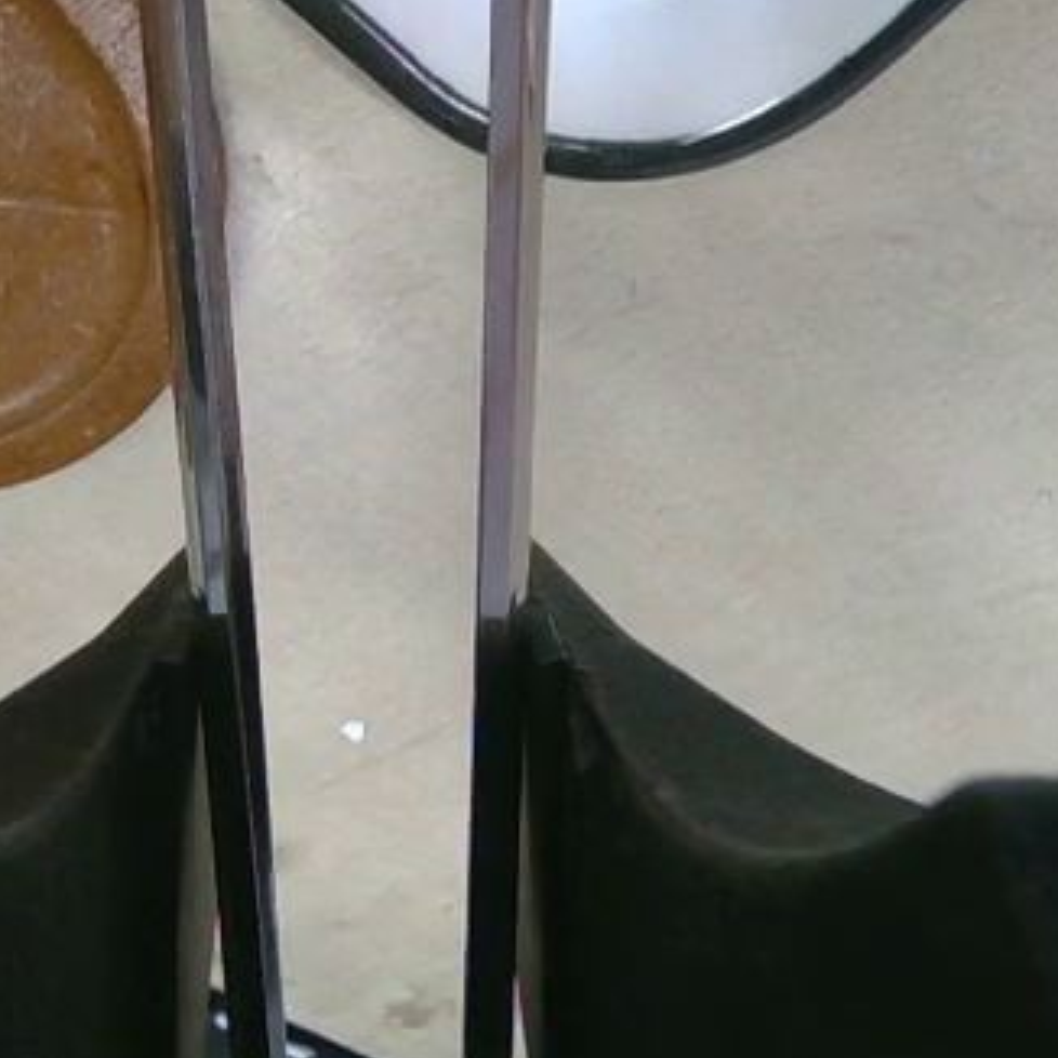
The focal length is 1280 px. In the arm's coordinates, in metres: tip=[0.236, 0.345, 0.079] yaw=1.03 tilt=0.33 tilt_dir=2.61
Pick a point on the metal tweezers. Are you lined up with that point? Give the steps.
Metal tweezers: pixel (261, 1004)
Going straight down, the gripper lands at: (365, 301)
Gap right in the image ≈ -0.009 m
Gap up in the image ≈ -0.020 m
Image right, in the arm's axes = (cos(yaw), sin(yaw)) = (cos(1.03), sin(1.03)) = (0.515, 0.857)
Image up, in the arm's axes = (-sin(yaw), cos(yaw)) = (-0.857, 0.515)
Move = gap right · image right + gap up · image up = -0.009 · (0.515, 0.857) + (-0.020) · (-0.857, 0.515) = (0.013, -0.018) m
Target = tip + move = (0.236, 0.345) + (0.013, -0.018) = (0.249, 0.327) m
Length of the move = √(0.013² + (-0.018)²) = 0.022 m
Lined up (within 0.02 m)? 0.022 ≥ 0.02, so no
